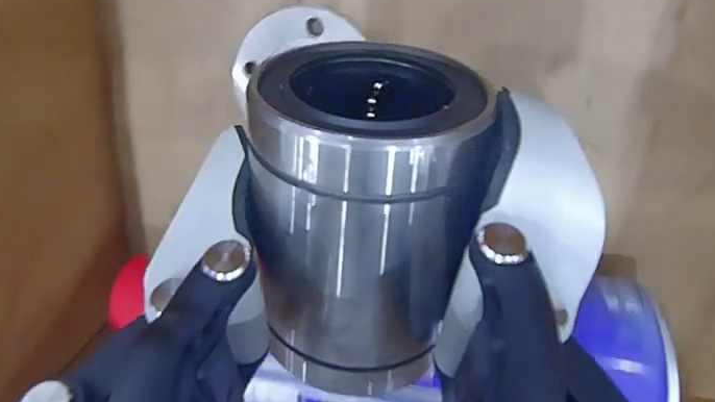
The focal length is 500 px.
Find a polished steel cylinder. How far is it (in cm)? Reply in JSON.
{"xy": [373, 143], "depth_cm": 8.4}
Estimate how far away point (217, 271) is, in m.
0.09
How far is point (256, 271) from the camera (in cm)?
9.2
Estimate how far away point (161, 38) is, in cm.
19.9
